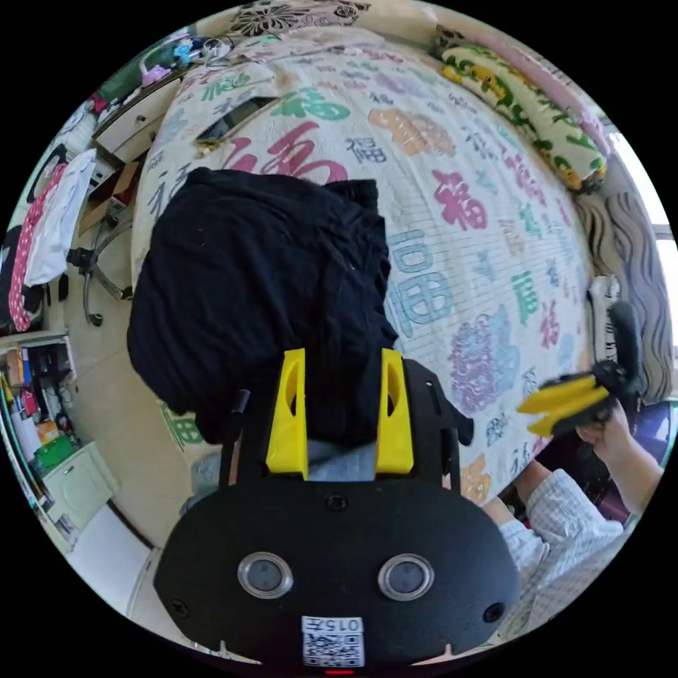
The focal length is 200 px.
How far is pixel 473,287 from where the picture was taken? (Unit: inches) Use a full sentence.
The camera is separated from pixel 473,287 by 10.8 inches.

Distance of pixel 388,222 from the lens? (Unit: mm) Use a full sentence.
In this image, the depth of pixel 388,222 is roughly 249 millimetres.

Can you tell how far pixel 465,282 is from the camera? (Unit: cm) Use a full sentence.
Along the camera's viewing axis, pixel 465,282 is 27.2 centimetres out.

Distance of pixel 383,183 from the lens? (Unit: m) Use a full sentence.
Relative to the camera, pixel 383,183 sits at a depth of 0.242 metres.

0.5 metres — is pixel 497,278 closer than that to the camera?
yes

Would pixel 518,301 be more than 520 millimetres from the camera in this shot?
no

